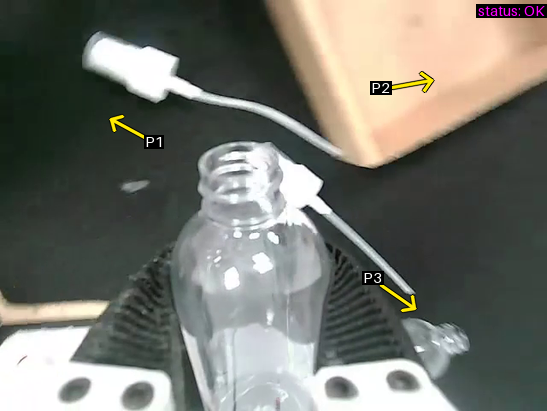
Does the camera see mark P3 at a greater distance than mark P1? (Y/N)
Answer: Y.
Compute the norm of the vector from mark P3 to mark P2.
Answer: As the crow flies, mark P3 to mark P2 is 15.6 cm.
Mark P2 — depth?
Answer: The distance from the camera to mark P2 is 24.5 cm.
